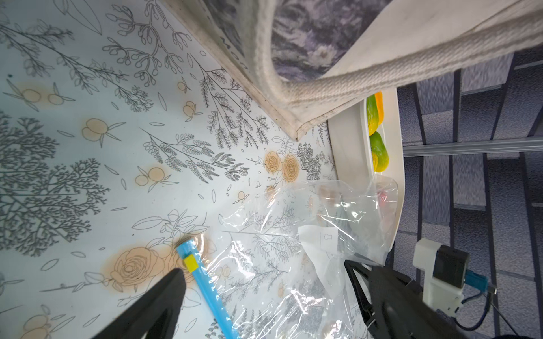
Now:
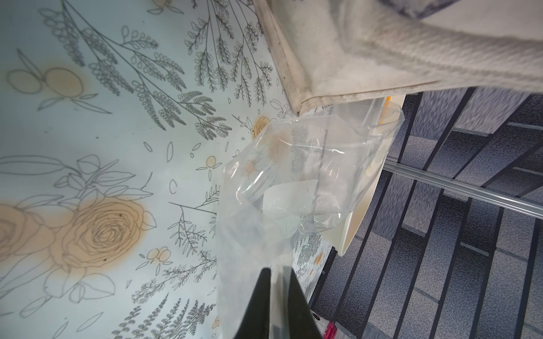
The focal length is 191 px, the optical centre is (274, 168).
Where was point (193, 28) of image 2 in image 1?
[209, 118]
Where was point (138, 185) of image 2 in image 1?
[200, 222]
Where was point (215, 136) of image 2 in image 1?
[239, 176]
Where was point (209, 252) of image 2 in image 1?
[258, 267]
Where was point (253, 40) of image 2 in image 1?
[247, 106]
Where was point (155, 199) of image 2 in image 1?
[212, 230]
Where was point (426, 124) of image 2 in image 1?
[432, 100]
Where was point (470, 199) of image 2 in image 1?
[522, 153]
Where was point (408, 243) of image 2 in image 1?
[469, 223]
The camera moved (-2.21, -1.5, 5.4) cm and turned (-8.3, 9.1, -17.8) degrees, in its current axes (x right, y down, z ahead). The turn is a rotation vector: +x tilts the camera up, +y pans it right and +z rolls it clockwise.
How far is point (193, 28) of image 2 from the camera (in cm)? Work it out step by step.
In image 1: (209, 118)
Lens distortion: small, but non-square pixels can throw off triangulation
Depth ≈ 11.7 cm
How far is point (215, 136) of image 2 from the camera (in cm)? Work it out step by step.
In image 1: (239, 176)
Lens distortion: small
Without the rotation = (239, 176) rotated by (8.3, -9.1, 17.8) degrees = (210, 132)
Shift in x = 210 - 215 = -5 px, too small to triangulate
Depth ≈ 15.5 cm
